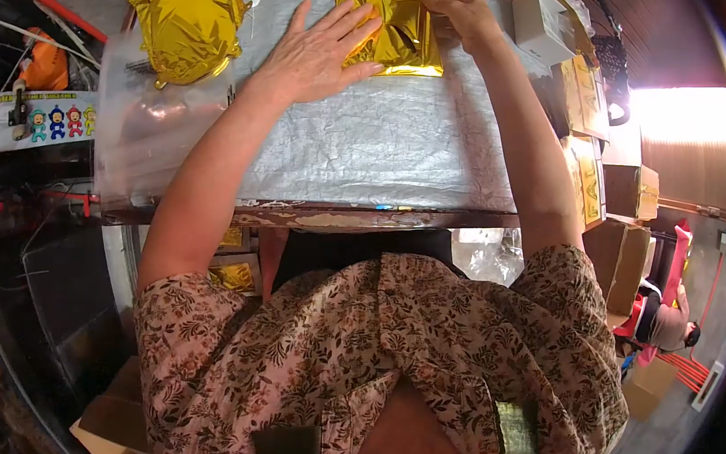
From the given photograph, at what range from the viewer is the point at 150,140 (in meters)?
0.26

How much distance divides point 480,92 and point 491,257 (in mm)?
1050

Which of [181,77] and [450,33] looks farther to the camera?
[450,33]

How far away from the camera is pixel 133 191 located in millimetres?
255

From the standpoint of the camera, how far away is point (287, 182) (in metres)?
0.31

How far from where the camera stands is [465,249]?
1189 mm

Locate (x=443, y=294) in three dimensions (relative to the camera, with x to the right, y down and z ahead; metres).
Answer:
(0.091, 0.074, 0.292)

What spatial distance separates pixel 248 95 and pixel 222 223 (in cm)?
13.7

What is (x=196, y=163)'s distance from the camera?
0.719 feet

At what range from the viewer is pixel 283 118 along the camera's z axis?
30.0 cm

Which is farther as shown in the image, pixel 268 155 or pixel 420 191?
pixel 420 191

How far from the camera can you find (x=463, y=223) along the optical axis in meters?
0.38

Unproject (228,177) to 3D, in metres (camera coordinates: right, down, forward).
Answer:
(-0.130, -0.048, 0.242)

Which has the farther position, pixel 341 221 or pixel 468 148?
pixel 468 148

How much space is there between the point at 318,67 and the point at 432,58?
159 millimetres

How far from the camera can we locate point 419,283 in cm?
33.2

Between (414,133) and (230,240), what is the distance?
646 millimetres

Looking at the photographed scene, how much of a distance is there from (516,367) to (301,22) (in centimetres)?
44.1

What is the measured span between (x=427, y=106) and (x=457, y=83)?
67mm

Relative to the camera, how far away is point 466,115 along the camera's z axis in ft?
1.15

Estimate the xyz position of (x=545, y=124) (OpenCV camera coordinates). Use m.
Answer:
(0.214, -0.112, 0.248)
